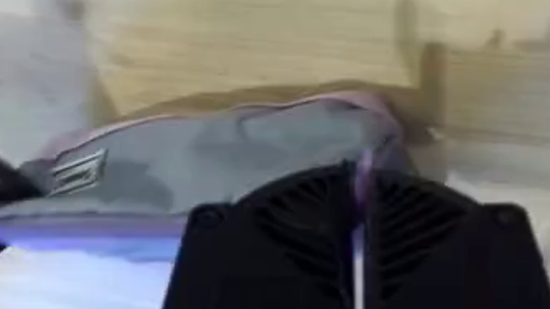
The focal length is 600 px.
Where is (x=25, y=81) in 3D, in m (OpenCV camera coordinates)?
(-0.151, -0.045, 0.389)

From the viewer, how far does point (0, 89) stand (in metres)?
0.40

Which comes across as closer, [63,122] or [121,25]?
[121,25]

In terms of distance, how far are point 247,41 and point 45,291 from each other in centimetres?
25.7

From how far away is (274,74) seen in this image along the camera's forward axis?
318 mm

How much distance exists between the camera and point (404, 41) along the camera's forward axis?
0.28 m

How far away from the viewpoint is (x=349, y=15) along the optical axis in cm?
28.9

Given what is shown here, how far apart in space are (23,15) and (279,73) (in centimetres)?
16.2

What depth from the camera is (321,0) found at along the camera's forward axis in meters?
0.29

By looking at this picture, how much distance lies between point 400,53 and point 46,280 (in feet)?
1.01

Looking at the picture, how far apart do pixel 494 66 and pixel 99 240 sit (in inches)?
7.72

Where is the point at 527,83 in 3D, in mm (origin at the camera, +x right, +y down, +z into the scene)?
(117, -33, 266)

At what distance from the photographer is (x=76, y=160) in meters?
0.33

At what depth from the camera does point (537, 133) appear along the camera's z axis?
10.72 inches

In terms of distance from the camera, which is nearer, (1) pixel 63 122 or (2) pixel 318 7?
(2) pixel 318 7

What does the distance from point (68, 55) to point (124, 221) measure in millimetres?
137

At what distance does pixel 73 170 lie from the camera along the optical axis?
32.7cm

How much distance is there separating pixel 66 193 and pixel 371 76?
161 millimetres

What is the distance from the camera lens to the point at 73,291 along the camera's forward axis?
446 mm

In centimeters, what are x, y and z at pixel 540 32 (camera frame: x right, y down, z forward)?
(11.9, -5.5, 25.5)

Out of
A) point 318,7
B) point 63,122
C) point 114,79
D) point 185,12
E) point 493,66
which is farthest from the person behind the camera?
point 63,122

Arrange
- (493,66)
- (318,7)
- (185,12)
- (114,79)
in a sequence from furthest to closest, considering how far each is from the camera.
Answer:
(114,79), (185,12), (318,7), (493,66)
